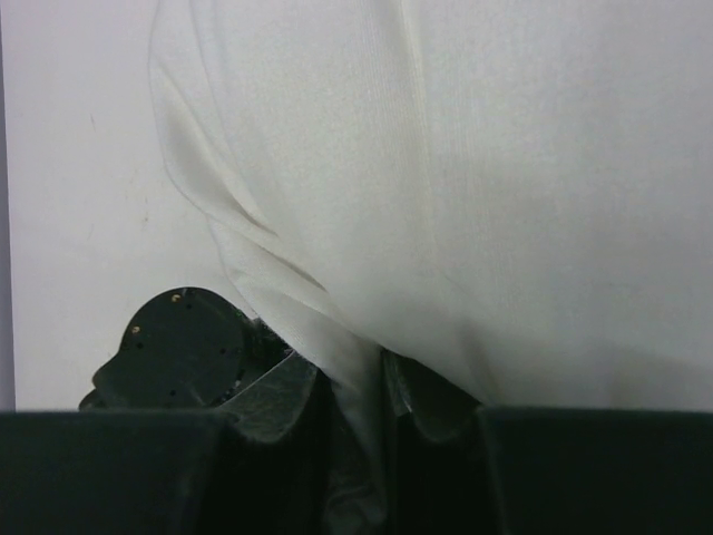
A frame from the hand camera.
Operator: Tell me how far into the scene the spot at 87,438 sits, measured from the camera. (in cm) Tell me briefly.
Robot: Its depth is about 3.3 centimeters.
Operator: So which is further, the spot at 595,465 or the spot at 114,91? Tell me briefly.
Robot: The spot at 114,91, it's more distant.
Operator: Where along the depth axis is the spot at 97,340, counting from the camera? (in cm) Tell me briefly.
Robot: I'd estimate 59.2 centimeters.
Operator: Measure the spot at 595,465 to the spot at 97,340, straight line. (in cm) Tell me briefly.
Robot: 65.6 centimeters or so.
